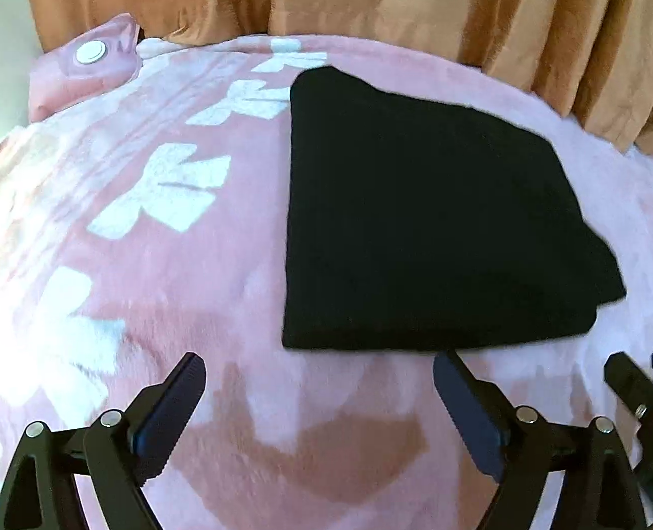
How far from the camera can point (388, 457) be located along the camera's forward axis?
0.350ft

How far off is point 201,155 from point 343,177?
111mm

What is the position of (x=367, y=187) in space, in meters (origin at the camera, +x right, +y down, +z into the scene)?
(0.023, -0.044, 0.171)

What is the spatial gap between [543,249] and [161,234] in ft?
0.747

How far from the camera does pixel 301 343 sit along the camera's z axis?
13.2 centimetres

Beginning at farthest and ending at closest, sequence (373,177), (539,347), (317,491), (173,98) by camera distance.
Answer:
(173,98) > (373,177) > (539,347) > (317,491)

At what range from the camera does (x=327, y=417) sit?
0.382 ft

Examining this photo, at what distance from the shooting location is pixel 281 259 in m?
0.159

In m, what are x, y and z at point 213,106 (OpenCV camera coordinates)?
(-0.106, -0.151, 0.252)

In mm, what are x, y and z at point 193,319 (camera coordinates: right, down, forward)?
(-64, 26, 138)

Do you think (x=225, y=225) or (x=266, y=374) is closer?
(x=266, y=374)

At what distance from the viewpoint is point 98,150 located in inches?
8.25

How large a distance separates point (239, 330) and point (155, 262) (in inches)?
2.59

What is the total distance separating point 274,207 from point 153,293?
85 millimetres

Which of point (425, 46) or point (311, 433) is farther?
point (425, 46)

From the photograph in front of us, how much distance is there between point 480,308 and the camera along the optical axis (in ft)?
0.442

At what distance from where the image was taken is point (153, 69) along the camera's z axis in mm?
308

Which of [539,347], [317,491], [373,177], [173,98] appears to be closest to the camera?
[317,491]

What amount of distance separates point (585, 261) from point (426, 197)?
4.67 inches

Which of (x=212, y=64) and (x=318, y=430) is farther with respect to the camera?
(x=212, y=64)

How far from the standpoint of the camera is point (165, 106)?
0.255 m

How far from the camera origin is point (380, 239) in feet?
0.499
